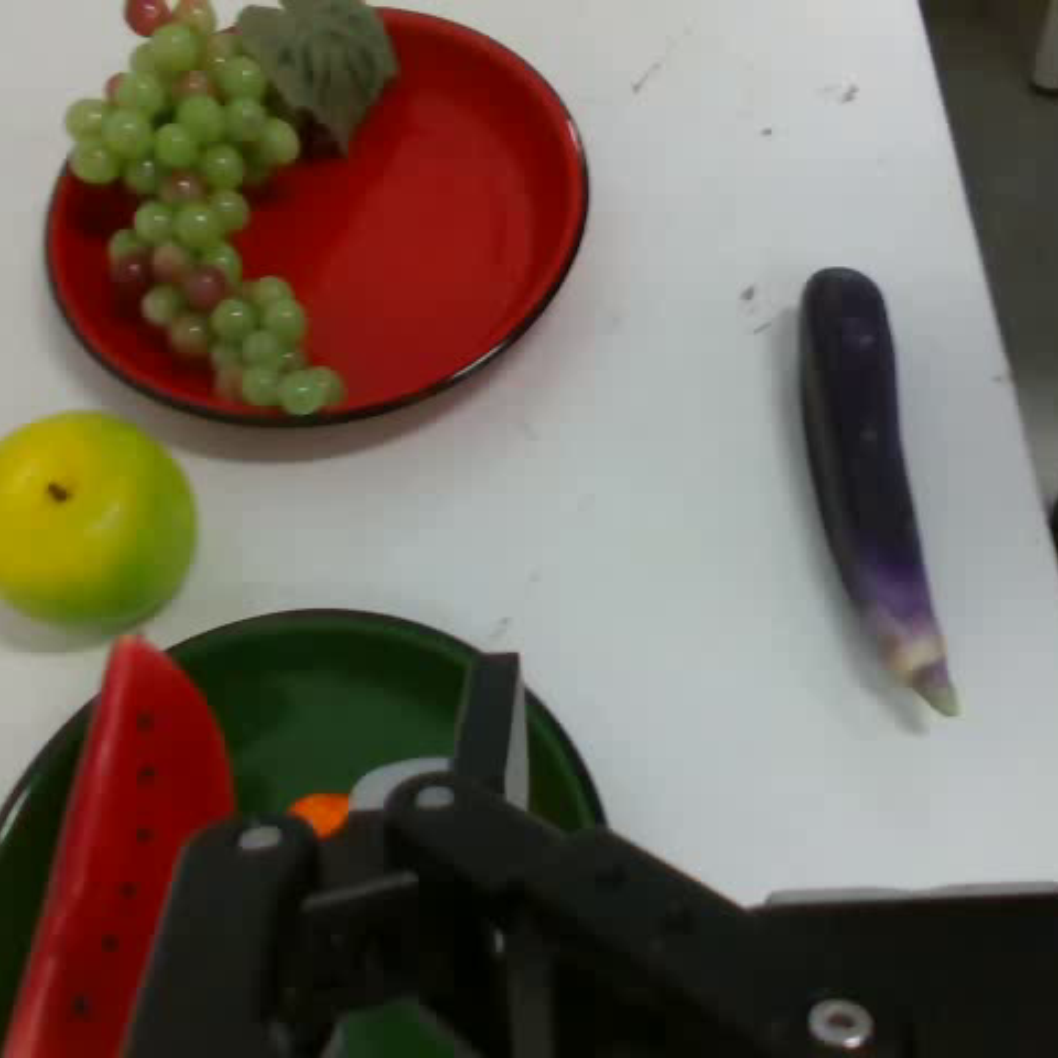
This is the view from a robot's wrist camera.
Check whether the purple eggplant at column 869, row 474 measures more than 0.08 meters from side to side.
no
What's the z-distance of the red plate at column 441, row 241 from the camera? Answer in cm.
61.2 centimeters, roughly.
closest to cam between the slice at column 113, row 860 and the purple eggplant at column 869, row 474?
Pretty sure it's the slice.
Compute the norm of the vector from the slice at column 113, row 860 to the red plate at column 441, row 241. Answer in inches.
About 12.3 inches, straight-line.
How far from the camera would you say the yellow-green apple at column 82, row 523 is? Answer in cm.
Estimated at 48.4 centimeters.
